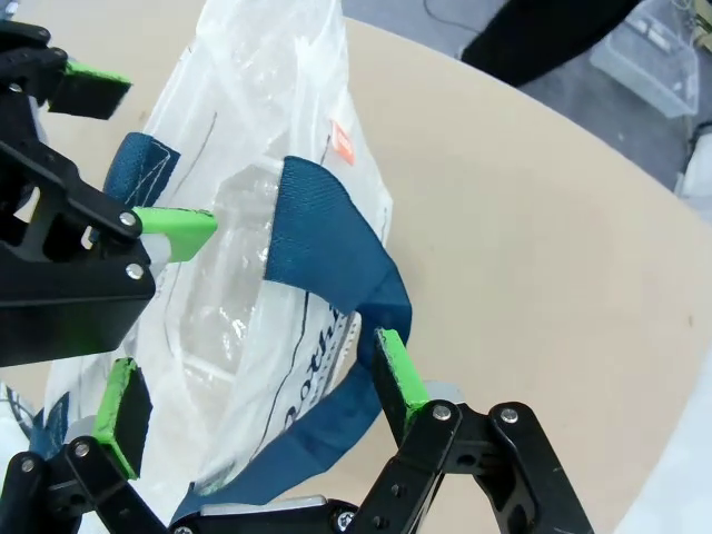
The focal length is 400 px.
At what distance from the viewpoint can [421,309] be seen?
40.6 centimetres

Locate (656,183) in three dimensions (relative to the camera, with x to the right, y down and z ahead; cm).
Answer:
(35.5, -10.9, 37.7)

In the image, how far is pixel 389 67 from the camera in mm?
404

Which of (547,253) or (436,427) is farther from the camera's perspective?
(547,253)

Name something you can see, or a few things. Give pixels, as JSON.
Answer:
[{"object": "handle", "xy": [334, 244]}]

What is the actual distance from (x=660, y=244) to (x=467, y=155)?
0.256m

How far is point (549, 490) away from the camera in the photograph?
74mm

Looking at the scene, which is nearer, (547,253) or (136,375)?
(136,375)

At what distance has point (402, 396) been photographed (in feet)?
0.370

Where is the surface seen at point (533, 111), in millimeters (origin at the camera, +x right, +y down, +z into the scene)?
(194, -179, 390)

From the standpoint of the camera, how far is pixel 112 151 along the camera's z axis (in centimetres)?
43.9

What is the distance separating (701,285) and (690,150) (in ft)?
4.340

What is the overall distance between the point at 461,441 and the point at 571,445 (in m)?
0.401

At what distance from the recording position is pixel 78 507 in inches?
3.01

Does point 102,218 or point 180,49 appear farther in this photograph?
point 180,49

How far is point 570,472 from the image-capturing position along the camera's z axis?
1.287 feet

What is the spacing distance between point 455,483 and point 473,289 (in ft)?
0.720

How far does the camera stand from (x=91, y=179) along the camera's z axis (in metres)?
0.443
